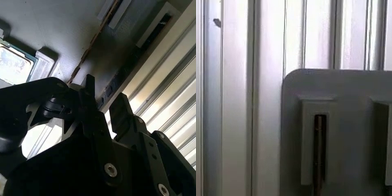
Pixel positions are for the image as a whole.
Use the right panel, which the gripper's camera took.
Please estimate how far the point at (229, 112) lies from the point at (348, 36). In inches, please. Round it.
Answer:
3 inches
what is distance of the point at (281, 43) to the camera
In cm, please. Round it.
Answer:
18 centimeters
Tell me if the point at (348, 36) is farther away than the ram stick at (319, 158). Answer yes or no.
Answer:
yes
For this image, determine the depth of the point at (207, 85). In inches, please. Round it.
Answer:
7 inches
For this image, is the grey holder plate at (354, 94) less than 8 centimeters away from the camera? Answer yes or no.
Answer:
no
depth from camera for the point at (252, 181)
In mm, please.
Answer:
178 millimeters
